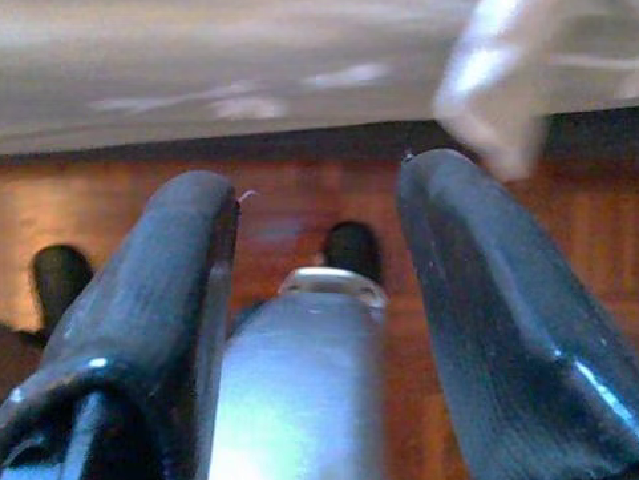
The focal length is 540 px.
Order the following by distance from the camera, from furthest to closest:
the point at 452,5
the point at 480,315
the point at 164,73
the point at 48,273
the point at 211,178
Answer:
the point at 48,273 > the point at 164,73 > the point at 452,5 > the point at 211,178 > the point at 480,315

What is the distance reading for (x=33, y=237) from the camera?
70.6cm

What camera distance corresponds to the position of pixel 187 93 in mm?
250

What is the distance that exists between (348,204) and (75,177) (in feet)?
1.159

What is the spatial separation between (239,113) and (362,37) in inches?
3.42

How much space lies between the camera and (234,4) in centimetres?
20.3

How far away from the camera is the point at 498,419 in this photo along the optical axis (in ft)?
0.207

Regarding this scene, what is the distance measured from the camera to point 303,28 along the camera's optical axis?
0.692 feet

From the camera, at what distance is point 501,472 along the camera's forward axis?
63mm

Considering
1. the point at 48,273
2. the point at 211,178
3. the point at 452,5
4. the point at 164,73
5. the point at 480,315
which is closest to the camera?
the point at 480,315

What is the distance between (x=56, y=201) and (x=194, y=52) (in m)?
0.550

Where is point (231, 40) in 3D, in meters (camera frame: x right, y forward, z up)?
(-0.036, 0.217, 0.082)

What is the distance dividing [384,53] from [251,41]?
0.181 feet

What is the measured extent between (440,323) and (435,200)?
1.8cm

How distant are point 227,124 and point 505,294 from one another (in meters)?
0.246

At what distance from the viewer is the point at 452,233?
74mm

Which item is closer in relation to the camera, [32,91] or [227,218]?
[227,218]

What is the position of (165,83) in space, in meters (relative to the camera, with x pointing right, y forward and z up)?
(-0.071, 0.242, 0.072)

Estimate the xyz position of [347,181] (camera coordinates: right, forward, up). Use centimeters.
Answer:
(3.6, 67.2, 7.4)

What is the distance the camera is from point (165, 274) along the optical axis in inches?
2.46

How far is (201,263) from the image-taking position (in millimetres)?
66

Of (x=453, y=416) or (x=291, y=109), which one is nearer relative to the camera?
(x=453, y=416)

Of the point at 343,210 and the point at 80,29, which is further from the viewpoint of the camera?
the point at 343,210
